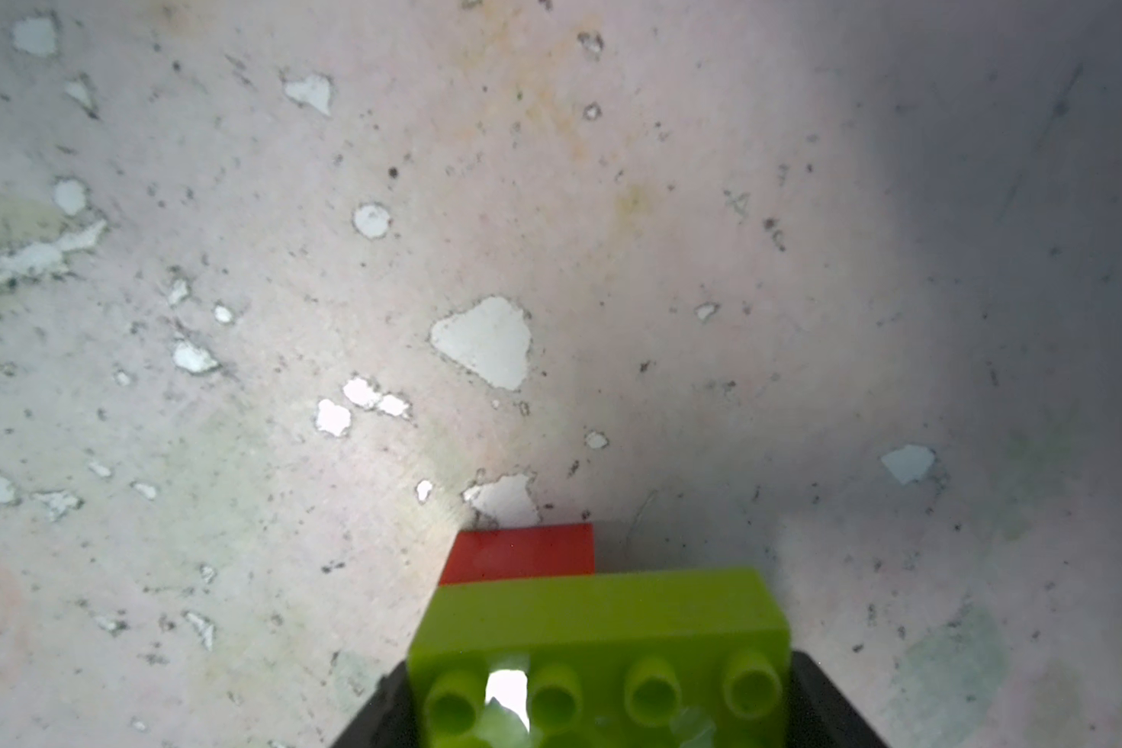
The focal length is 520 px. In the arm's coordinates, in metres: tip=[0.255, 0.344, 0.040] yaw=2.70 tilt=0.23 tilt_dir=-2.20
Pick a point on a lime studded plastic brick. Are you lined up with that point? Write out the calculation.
Lime studded plastic brick: at (598, 694)
Spot straight below the gripper: (592, 675)
Gap right in the image ~ 0.000 m
Gap up in the image ~ 0.007 m, ignoring height (the point only appears below the landing spot because of the viewpoint)
Image right, in the arm's axes = (cos(yaw), sin(yaw)) = (cos(2.70), sin(2.70)) = (-0.904, 0.427)
Image up, in the arm's axes = (-sin(yaw), cos(yaw)) = (-0.427, -0.904)
Move = gap right * image right + gap up * image up = 0.000 * (-0.904, 0.427) + 0.007 * (-0.427, -0.904) = (-0.003, -0.006) m
Target = tip + move = (0.255, 0.344) + (-0.003, -0.006) = (0.252, 0.338) m
Distance to move = sqrt((-0.003)**2 + (-0.006)**2) = 0.007 m
Lined up (within 0.02 m)? 0.007 < 0.02, so yes
